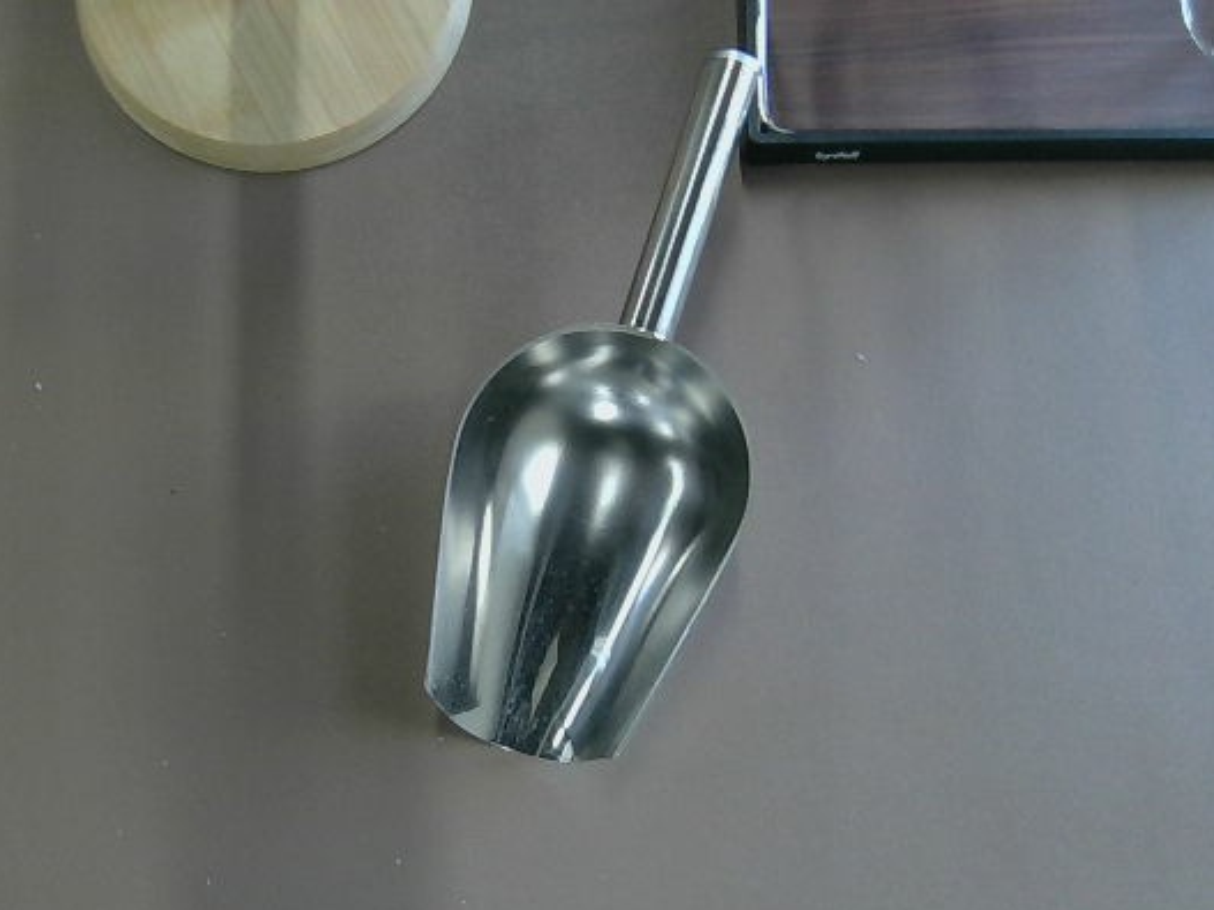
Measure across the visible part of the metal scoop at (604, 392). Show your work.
Real span: about 8.1 cm
Endpoints: (514, 356), (745, 449)
Span in the image = sqrt((745 - 514)^2 + (449 - 356)^2) = 249 px
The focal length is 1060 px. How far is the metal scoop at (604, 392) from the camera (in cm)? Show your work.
Distance from the camera = focal length * real span / span in the image = 1060 * 8.1 / 249 = 34.5 cm
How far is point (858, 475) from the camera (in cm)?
38.1
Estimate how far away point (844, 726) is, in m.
0.372
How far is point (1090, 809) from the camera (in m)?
0.366
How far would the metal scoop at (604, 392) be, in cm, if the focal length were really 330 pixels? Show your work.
Distance from the camera = focal length * real span / span in the image = 330 * 8.1 / 249 = 10.7 cm
